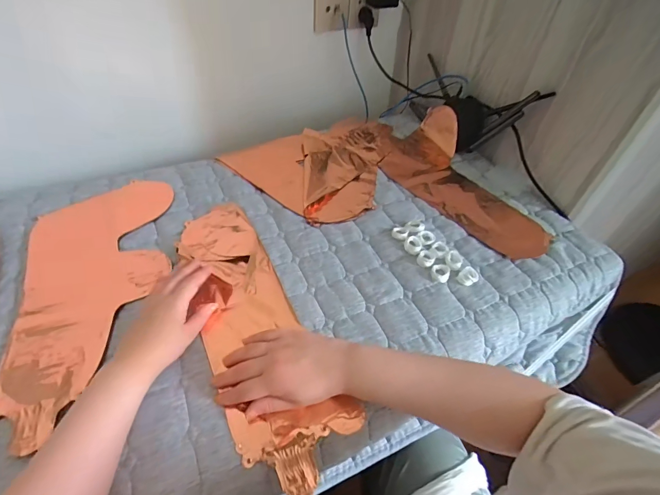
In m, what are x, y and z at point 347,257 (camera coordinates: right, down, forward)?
(0.028, 0.016, 0.566)

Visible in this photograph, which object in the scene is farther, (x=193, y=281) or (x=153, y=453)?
(x=193, y=281)

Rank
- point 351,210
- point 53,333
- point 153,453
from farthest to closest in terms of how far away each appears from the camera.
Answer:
point 351,210, point 53,333, point 153,453

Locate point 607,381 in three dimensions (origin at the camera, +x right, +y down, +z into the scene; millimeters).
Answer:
(912, 439, 1138)

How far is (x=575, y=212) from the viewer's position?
0.628 metres

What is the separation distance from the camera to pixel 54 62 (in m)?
0.683

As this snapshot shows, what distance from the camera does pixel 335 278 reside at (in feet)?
1.764

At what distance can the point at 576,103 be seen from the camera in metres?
0.562

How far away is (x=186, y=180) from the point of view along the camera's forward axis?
26.95 inches

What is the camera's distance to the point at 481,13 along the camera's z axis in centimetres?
65.8

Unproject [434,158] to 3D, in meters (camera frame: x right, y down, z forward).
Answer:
(0.233, -0.198, 0.772)

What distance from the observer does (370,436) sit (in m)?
0.444

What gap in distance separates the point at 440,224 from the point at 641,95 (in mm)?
317

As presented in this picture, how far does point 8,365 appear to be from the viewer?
1.386 ft

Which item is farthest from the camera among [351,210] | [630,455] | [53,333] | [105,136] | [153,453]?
[105,136]

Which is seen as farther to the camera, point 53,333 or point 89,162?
point 89,162

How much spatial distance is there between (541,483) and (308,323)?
300 mm

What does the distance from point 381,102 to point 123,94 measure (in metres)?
0.645

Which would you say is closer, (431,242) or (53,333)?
(53,333)

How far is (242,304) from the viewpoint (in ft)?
1.657

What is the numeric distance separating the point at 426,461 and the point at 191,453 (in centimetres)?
37.6

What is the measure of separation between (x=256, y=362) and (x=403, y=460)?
0.330 metres

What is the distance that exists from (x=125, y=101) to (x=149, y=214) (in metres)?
0.328
